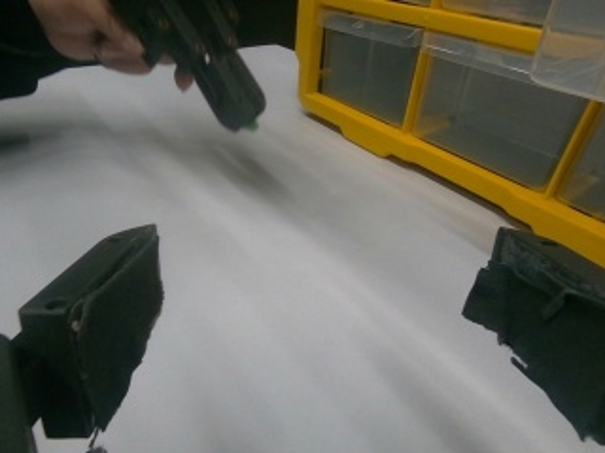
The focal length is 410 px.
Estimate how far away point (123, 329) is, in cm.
7.5
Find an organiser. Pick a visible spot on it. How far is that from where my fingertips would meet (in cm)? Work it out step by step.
Where the fingertips would meet: at (313, 250), depth ≈ 11.2 cm
Organiser: at (494, 117), depth ≈ 28.3 cm
Ahead = object depth - fingertip depth = 28.3 - 11.2 = 17.1 cm
Right of the fingertips ≈ 13.9 cm
Down from the fingertips ≈ -8.1 cm
Straight-line distance = sqrt(ahead^2 + right^2 + down^2) = sqrt(17.1^2 + 13.9^2 + (-8.1)^2) = 23.5 cm
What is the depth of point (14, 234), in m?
0.263
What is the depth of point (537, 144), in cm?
26.6
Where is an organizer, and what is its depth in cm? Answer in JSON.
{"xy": [581, 185], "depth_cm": 25.2}
